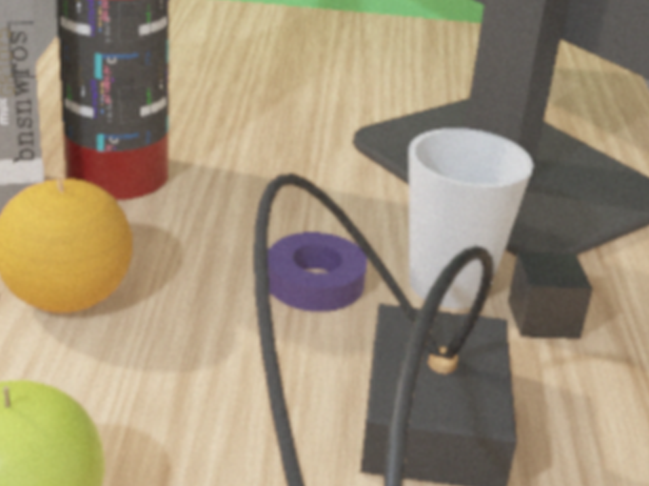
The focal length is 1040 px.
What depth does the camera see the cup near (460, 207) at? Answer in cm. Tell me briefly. About 61 centimeters.
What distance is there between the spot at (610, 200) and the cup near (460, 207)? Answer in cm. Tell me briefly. roughly 21 centimeters
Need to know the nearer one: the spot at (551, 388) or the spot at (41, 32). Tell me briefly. The spot at (551, 388), I think.
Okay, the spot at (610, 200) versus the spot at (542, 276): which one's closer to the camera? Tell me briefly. the spot at (542, 276)
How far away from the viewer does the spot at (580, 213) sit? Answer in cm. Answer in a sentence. It's 75 centimeters away.
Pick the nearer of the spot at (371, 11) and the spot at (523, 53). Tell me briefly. the spot at (523, 53)
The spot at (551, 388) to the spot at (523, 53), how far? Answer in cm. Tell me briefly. Just about 25 centimeters.
